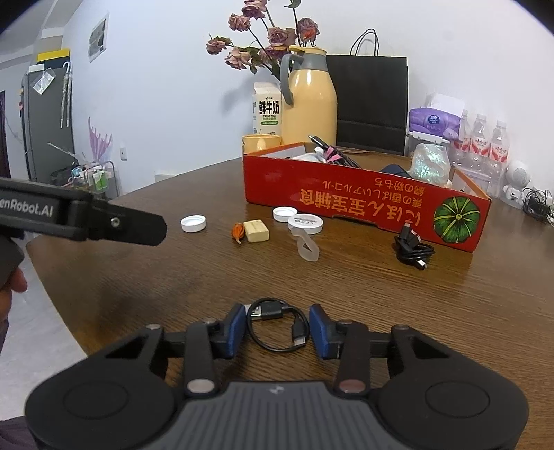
Q: Is it point x=379, y=383 or point x=462, y=280 that's farther from the camera? Use a full sentence.
A: Of point x=379, y=383 and point x=462, y=280, the one with the larger depth is point x=462, y=280.
Q: Could you estimate how far point x=222, y=367 is from the camera? Use a full sentence.
A: Looking through the camera, point x=222, y=367 is about 138 millimetres away.
Q: How far away from the viewer does point x=323, y=363 sit? Use a full sentence.
A: From the viewpoint of this photo, point x=323, y=363 is 140 millimetres away.
Q: Which lies at a shorter distance from the camera: point x=316, y=158 or point x=99, y=111? Use a full sentence.
A: Checking point x=316, y=158 against point x=99, y=111, the one with less depth is point x=316, y=158.
Q: I need the actual distance from point x=222, y=367 to point x=99, y=111, not the on-screen one. Use a full sentence.
A: The actual distance between point x=222, y=367 and point x=99, y=111 is close to 2115 millimetres.
Q: Does the gap between the lens and point x=288, y=370 exceed 300 millimetres?
A: No
